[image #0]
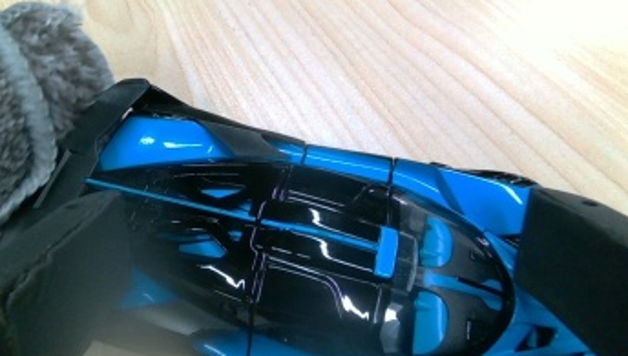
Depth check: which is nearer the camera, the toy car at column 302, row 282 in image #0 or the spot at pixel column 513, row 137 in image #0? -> Should be the toy car at column 302, row 282 in image #0.
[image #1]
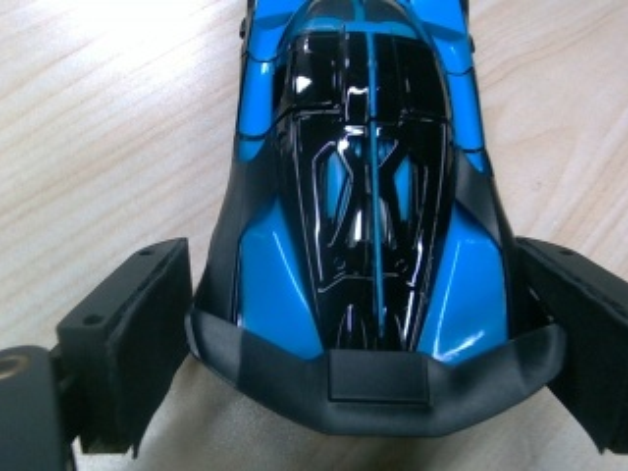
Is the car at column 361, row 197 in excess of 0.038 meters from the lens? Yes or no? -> Yes
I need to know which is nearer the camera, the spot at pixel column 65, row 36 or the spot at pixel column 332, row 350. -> Going with the spot at pixel column 332, row 350.
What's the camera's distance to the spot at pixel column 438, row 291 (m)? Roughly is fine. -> 0.08 meters.
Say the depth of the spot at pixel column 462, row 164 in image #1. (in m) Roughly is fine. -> It's 0.09 meters away.
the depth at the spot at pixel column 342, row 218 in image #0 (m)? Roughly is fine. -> It's 0.09 meters away.
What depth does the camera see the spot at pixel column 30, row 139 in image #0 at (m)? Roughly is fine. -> Roughly 0.09 meters from the viewpoint.
